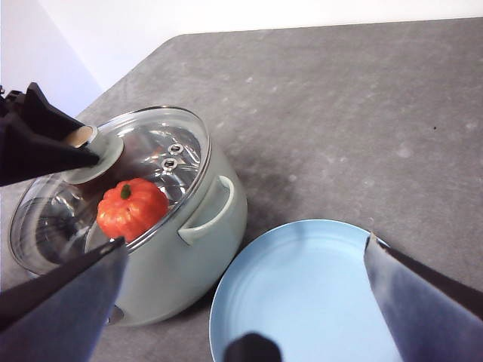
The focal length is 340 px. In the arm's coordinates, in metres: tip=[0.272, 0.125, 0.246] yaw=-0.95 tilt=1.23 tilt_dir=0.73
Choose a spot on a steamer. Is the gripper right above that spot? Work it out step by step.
Steamer: at (189, 257)
Going straight down, the gripper lands: below the image
Offset right in the image ~ -0.098 m
Offset up in the image ~ 0.113 m
Image right, in the arm's axes = (cos(yaw), sin(yaw)) = (cos(-0.95), sin(-0.95)) = (0.582, -0.813)
Image up, in the arm's axes = (-sin(yaw), cos(yaw)) = (0.813, 0.582)
Move = offset right * image right + offset up * image up = -0.098 * (0.582, -0.813) + 0.113 * (0.813, 0.582) = (0.035, 0.145) m
New position = tip + move = (0.272, 0.125) + (0.035, 0.145) = (0.307, 0.270) m
Length of the move = sqrt(0.035**2 + 0.145**2) = 0.149 m
Lined up (within 0.02 m)? 0.149 >= 0.02, so no
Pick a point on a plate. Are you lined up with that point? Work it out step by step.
Plate: at (302, 286)
Going straight down, the gripper lands: below the image
Offset right in the image ~ -0.001 m
Offset up in the image ~ 0.112 m
Image right, in the arm's axes = (cos(yaw), sin(yaw)) = (cos(-0.95), sin(-0.95)) = (0.582, -0.813)
Image up, in the arm's axes = (-sin(yaw), cos(yaw)) = (0.813, 0.582)
Move = offset right * image right + offset up * image up = -0.001 * (0.582, -0.813) + 0.112 * (0.813, 0.582) = (0.090, 0.066) m
New position = tip + move = (0.272, 0.125) + (0.090, 0.066) = (0.362, 0.191) m
Length of the move = sqrt(0.090**2 + 0.066**2) = 0.112 m
Lined up (within 0.02 m)? 0.112 >= 0.02, so no
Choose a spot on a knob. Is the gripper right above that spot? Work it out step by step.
Knob: at (110, 153)
Going straight down, the gripper lands: below the image
Offset right in the image ~ -0.170 m
Offset up in the image ~ 0.205 m
Image right, in the arm's axes = (cos(yaw), sin(yaw)) = (cos(-0.95), sin(-0.95)) = (0.582, -0.813)
Image up, in the arm's axes = (-sin(yaw), cos(yaw)) = (0.813, 0.582)
Move = offset right * image right + offset up * image up = -0.170 * (0.582, -0.813) + 0.205 * (0.813, 0.582) = (0.068, 0.258) m
New position = tip + move = (0.272, 0.125) + (0.068, 0.258) = (0.340, 0.383) m
Length of the move = sqrt(0.068**2 + 0.258**2) = 0.267 m
Lined up (within 0.02 m)? 0.267 >= 0.02, so no
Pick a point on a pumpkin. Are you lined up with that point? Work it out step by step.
Pumpkin: at (132, 209)
Going straight down, the gripper lands: below the image
Offset right in the image ~ -0.172 m
Offset up in the image ~ 0.182 m
Image right, in the arm's axes = (cos(yaw), sin(yaw)) = (cos(-0.95), sin(-0.95)) = (0.582, -0.813)
Image up, in the arm's axes = (-sin(yaw), cos(yaw)) = (0.813, 0.582)
Move = offset right * image right + offset up * image up = -0.172 * (0.582, -0.813) + 0.182 * (0.813, 0.582) = (0.048, 0.246) m
New position = tip + move = (0.272, 0.125) + (0.048, 0.246) = (0.320, 0.371) m
Length of the move = sqrt(0.048**2 + 0.246**2) = 0.251 m
Lined up (within 0.02 m)? 0.251 >= 0.02, so no
